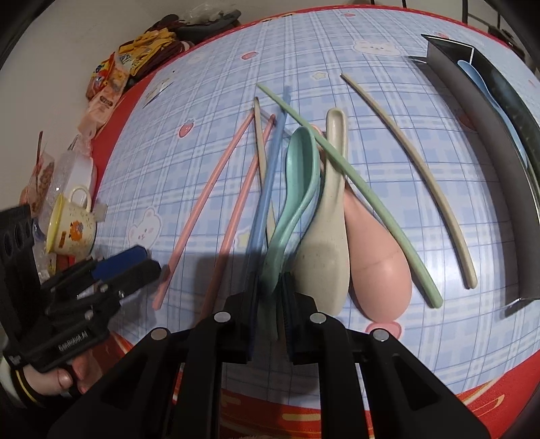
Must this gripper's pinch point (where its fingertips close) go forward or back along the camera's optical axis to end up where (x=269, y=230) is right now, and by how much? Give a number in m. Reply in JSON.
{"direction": "forward", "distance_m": 0.020}

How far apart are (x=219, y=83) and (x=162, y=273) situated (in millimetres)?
256

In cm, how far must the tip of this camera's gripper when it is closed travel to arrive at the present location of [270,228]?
3.9

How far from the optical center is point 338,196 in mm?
126

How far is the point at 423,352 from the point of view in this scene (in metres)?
0.087

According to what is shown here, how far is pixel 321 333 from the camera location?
0.068 m

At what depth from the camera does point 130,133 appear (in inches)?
12.30

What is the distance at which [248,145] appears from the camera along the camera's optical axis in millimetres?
182

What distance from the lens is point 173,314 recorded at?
16.2cm

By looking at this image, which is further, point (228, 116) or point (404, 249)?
point (228, 116)

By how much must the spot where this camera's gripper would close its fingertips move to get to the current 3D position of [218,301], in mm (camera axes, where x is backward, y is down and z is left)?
(-20, 22, 40)

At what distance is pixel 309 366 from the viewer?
113 mm

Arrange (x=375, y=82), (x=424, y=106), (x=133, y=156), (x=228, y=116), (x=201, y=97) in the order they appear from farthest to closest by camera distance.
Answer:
1. (x=133, y=156)
2. (x=201, y=97)
3. (x=228, y=116)
4. (x=375, y=82)
5. (x=424, y=106)

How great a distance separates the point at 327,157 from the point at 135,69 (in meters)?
0.801

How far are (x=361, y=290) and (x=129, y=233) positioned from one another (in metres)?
0.253

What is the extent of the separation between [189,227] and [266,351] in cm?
12.3

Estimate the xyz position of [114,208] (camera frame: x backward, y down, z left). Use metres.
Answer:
(-0.250, -0.024, 0.232)

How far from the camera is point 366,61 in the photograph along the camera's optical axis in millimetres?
165

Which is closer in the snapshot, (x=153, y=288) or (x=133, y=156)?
(x=153, y=288)

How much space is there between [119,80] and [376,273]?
869 mm

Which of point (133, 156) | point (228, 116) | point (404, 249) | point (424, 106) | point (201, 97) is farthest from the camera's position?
point (133, 156)

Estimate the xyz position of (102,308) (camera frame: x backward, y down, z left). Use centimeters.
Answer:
(-9.2, 5.4, 10.6)

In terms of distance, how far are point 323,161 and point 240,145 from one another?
0.286 feet

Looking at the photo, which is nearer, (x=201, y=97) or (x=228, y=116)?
(x=228, y=116)

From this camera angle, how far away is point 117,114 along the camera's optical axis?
41.6 centimetres

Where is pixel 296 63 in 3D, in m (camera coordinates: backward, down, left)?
(-0.199, -0.199, -0.034)

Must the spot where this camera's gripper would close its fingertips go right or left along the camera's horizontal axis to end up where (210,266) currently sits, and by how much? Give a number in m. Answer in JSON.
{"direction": "left", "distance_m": 0.048}
